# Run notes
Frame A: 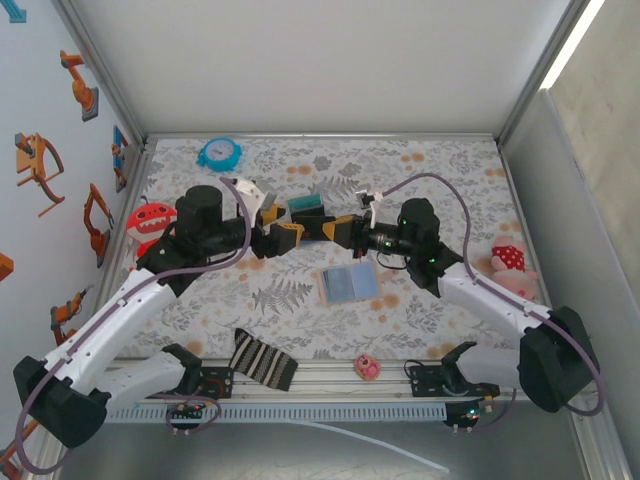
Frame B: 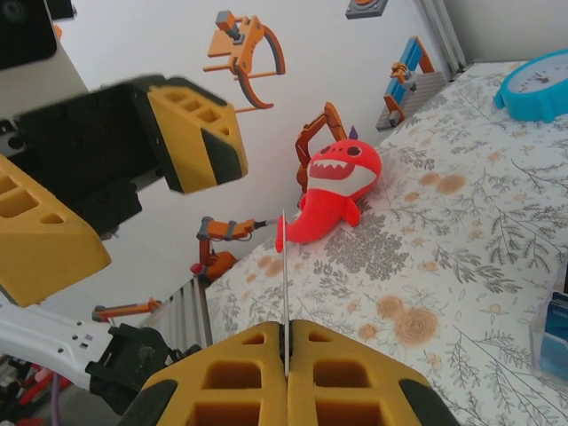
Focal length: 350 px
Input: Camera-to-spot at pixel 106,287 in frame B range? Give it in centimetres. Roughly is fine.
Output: The spot at pixel 106,287 in frame B appears at a camera distance of 72 centimeters.
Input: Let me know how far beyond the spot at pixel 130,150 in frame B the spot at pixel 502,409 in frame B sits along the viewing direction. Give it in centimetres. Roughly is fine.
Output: With the spot at pixel 130,150 in frame B set to zero depth, the spot at pixel 502,409 in frame B sits at 8 centimeters.
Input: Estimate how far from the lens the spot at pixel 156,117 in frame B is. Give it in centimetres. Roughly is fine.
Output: Seen from the camera, the spot at pixel 156,117 in frame B lies at a depth of 18 centimeters.
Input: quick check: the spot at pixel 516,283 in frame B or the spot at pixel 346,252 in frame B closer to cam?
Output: Between the spot at pixel 346,252 in frame B and the spot at pixel 516,283 in frame B, the nearer to the camera turns out to be the spot at pixel 516,283 in frame B.
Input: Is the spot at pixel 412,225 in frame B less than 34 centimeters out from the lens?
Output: no
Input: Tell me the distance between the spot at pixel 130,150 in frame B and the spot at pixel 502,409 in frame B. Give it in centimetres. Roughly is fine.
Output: The spot at pixel 502,409 in frame B lies at a distance from the spot at pixel 130,150 in frame B of about 33 centimeters.
